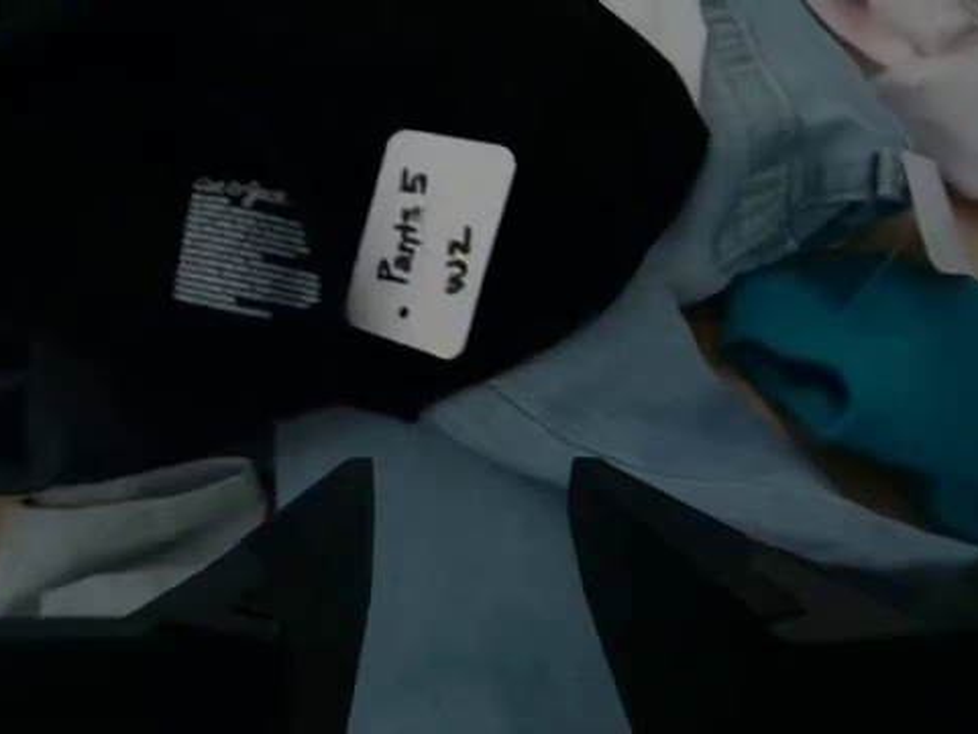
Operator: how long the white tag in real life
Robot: 5.1 cm.
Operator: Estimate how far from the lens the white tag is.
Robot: 15.9 cm.
